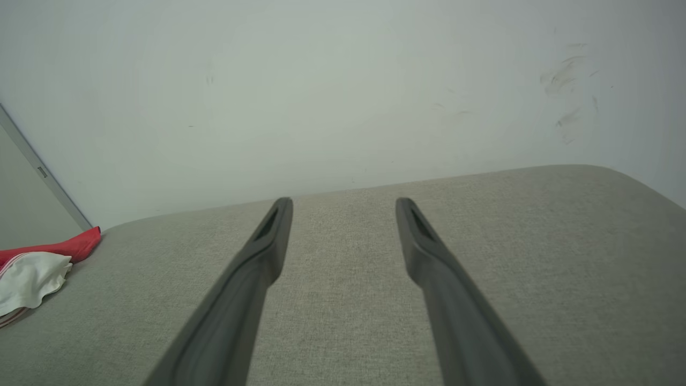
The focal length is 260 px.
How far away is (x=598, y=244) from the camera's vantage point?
0.276m

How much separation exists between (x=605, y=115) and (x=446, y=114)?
333mm

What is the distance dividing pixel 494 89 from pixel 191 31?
66.4 centimetres

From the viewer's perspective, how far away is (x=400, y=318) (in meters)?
0.248

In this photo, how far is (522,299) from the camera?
24.0 cm

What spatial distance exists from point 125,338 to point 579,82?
0.862 metres

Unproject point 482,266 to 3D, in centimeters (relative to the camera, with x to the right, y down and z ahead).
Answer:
(15.3, 8.4, 27.9)

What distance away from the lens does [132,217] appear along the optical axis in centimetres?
86.8

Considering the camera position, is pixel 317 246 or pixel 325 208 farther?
pixel 325 208

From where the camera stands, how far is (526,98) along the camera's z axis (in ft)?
1.754

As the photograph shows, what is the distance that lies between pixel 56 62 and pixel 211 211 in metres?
0.596

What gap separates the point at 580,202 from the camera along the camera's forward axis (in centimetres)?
34.1

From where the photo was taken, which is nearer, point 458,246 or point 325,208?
point 458,246

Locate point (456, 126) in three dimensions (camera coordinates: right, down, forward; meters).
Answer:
(0.258, -0.141, 0.581)

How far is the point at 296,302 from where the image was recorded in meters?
0.288

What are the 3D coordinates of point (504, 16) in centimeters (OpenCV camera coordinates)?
(30.6, -32.4, 47.5)

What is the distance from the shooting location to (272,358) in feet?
0.786

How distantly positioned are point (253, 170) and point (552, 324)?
0.666 metres

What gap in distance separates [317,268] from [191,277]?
0.612ft

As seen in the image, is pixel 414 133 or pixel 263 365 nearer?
pixel 263 365

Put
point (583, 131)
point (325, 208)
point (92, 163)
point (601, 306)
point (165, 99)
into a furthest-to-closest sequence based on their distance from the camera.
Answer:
1. point (92, 163)
2. point (165, 99)
3. point (583, 131)
4. point (325, 208)
5. point (601, 306)

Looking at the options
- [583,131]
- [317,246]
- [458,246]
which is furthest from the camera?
[583,131]

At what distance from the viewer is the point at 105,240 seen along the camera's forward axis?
558 millimetres
